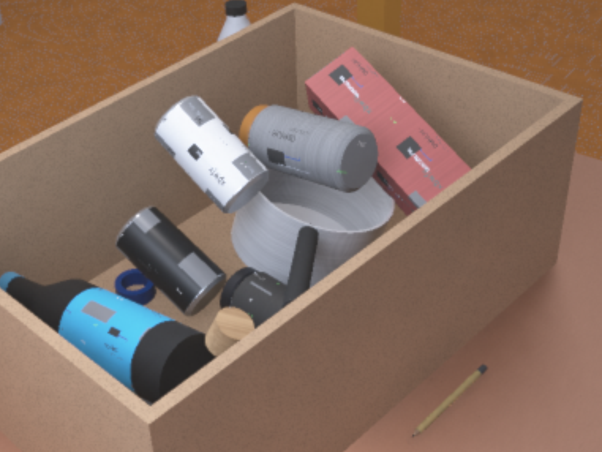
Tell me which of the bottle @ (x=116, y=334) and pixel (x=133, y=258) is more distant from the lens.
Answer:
pixel (x=133, y=258)
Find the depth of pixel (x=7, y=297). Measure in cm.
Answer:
83.4 centimetres
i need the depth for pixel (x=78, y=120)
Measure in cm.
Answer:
106.7 centimetres
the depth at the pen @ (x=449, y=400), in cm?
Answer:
102.8 centimetres
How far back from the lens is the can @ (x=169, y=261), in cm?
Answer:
109.4 centimetres
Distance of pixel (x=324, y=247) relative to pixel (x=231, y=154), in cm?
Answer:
14.6 centimetres
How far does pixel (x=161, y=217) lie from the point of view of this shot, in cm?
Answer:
112.1 centimetres
